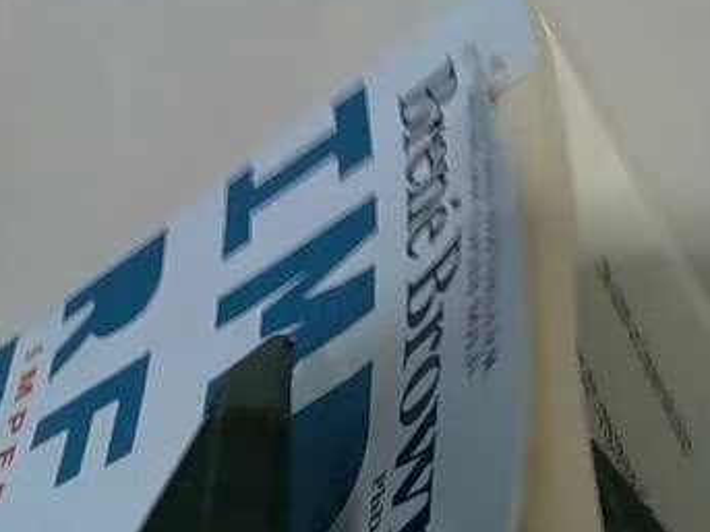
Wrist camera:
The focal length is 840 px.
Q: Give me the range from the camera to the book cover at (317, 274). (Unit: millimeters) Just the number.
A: 140
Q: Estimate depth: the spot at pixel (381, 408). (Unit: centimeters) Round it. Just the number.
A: 10
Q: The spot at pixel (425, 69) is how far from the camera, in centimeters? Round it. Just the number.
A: 15
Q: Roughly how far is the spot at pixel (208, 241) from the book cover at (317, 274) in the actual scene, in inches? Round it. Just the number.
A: 2
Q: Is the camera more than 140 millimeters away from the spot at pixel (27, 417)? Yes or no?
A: yes
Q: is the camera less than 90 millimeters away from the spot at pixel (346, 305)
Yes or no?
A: no
